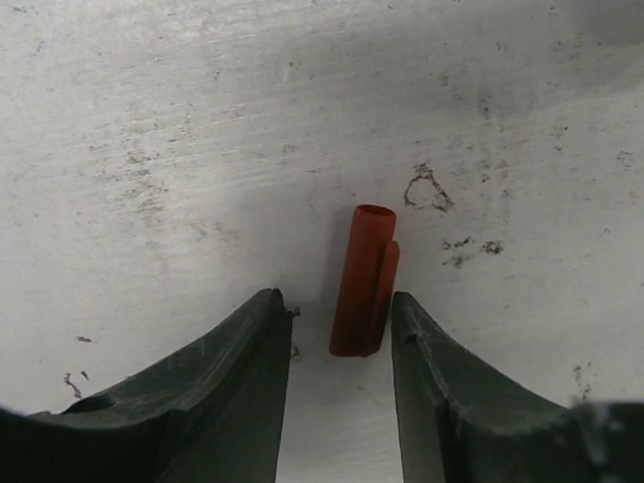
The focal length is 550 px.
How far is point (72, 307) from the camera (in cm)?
15.0
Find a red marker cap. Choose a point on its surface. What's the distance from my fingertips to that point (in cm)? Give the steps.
Where the fingertips would meet: at (336, 301), depth ≈ 14.9 cm
Red marker cap: at (366, 281), depth ≈ 14.3 cm
Ahead = object depth - fingertip depth = 14.3 - 14.9 = -0.6 cm
Right of the fingertips ≈ 0.8 cm
Down from the fingertips ≈ -0.6 cm
Total distance = √(ahead² + right² + down²) = √((-0.6)² + 0.8² + (-0.6)²) = 1.2 cm
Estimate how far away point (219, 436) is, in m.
0.075
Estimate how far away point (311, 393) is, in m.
0.163
